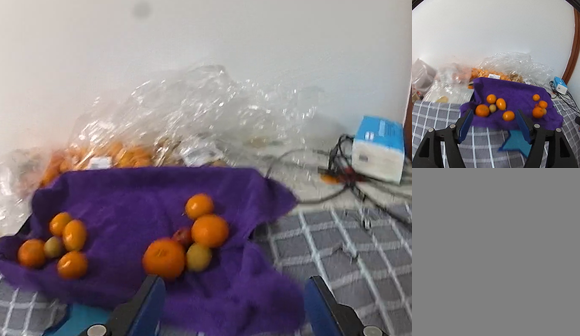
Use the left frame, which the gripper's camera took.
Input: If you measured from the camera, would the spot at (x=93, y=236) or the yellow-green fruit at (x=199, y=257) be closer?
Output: The yellow-green fruit at (x=199, y=257) sits closer.
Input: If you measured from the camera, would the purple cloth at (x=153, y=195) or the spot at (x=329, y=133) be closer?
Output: The purple cloth at (x=153, y=195) sits closer.
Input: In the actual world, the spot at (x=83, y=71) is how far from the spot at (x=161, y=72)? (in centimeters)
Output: Around 16.1 cm.
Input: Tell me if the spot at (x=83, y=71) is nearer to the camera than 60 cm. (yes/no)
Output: yes
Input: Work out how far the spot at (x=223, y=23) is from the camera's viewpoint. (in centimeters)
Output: Roughly 41.3 cm.
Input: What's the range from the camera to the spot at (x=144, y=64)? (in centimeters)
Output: That's 45.4 cm.
